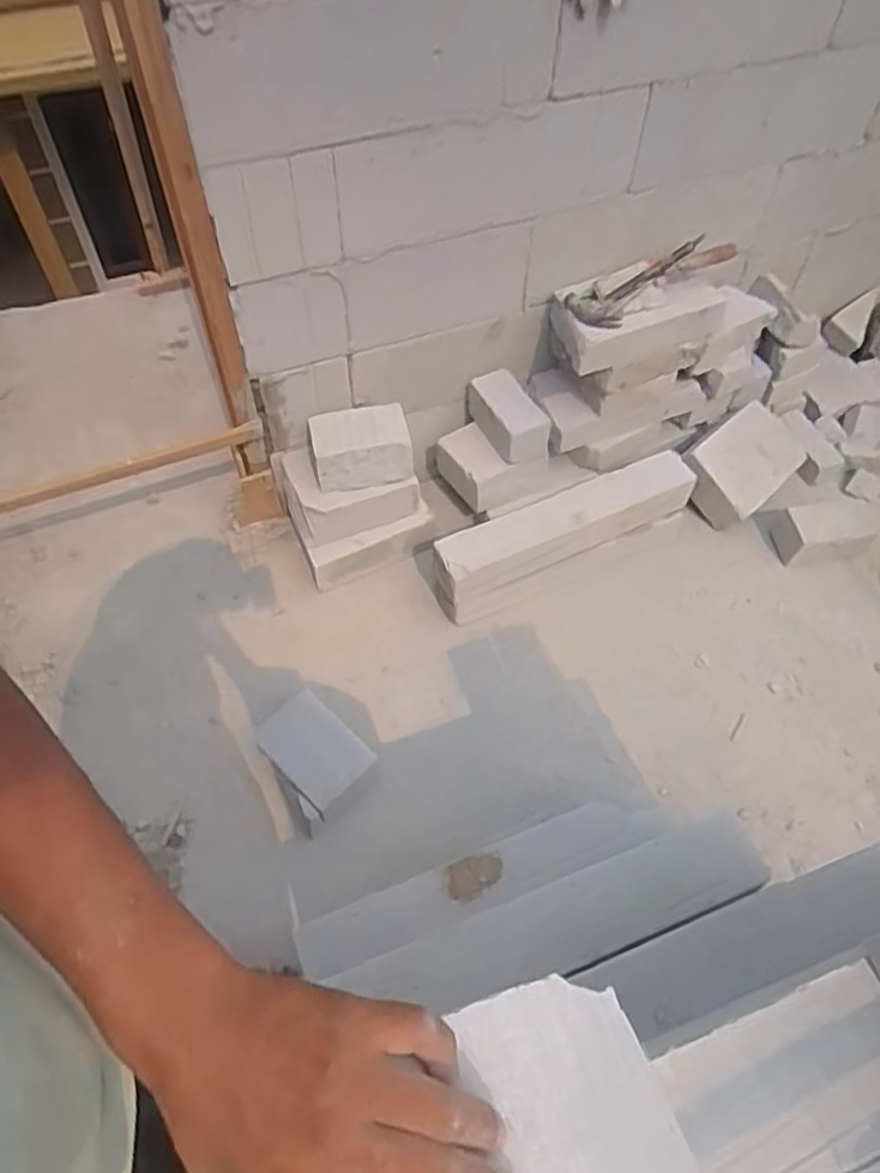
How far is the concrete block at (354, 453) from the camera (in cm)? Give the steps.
Opposite edges: (310, 456), (412, 442)
Real span ~ 21.4 cm
Span in the image = sqrt((412 - 310)**2 + (456 - 442)**2) = 103 px
Focal length ~ 750 px
Distance from the camera = focal length * real span / span in the image = 750 * 21.4 / 103 = 155.8 cm
